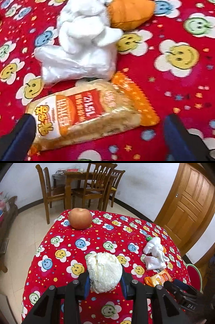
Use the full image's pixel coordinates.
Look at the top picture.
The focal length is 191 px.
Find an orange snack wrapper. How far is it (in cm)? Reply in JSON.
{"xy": [90, 112], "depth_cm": 12.6}
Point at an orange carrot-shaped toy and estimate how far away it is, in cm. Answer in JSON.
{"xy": [128, 6], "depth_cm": 18.1}
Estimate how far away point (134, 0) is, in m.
0.184
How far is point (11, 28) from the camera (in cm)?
27.9
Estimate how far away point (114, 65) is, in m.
0.154
